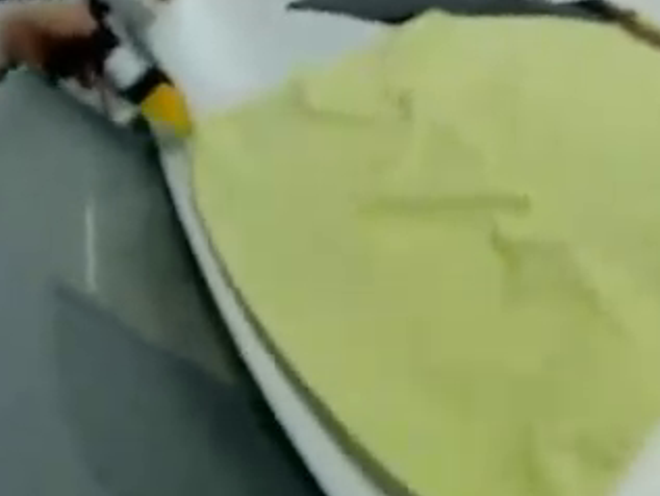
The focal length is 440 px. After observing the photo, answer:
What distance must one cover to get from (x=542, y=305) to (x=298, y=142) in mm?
187

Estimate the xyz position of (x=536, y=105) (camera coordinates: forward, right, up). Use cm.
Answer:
(23.9, 12.0, 9.3)

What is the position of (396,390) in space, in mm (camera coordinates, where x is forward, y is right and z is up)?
(147, 23, -50)

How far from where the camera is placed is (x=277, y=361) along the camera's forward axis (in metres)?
0.17

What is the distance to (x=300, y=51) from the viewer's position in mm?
412

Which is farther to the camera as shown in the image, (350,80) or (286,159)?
(350,80)

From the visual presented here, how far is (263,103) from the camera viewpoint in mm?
343

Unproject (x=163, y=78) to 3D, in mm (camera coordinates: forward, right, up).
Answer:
(320, -143, 139)

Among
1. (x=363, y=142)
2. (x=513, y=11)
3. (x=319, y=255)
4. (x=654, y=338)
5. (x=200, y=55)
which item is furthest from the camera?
(x=200, y=55)

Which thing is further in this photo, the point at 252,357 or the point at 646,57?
the point at 646,57

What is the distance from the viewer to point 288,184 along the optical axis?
0.25 metres

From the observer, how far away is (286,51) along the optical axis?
425 mm

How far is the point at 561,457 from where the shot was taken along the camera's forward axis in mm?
111

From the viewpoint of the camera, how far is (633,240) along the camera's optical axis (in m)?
0.15

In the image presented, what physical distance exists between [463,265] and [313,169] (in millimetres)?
115

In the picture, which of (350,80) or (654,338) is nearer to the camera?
(654,338)

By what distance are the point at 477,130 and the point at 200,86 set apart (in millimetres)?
318

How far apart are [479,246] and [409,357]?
0.06 metres

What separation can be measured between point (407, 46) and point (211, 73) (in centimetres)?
22.5

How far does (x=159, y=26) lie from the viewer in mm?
911

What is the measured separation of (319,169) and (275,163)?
36 millimetres

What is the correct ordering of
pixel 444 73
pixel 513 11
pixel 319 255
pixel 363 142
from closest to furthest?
pixel 319 255 < pixel 363 142 < pixel 444 73 < pixel 513 11

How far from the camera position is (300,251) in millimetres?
210
